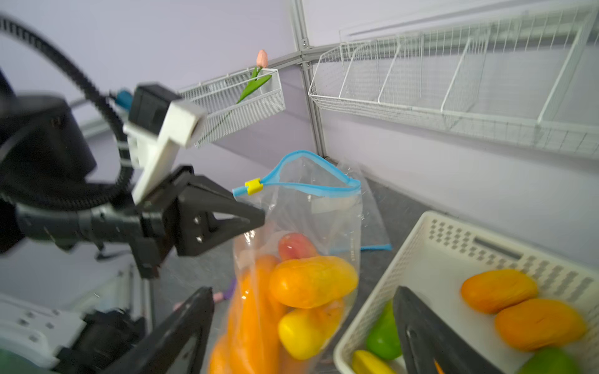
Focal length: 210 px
Q: What's the straight-line gap from fingertip to the mango at column 311, row 281?
A: Estimated at 127 millimeters.
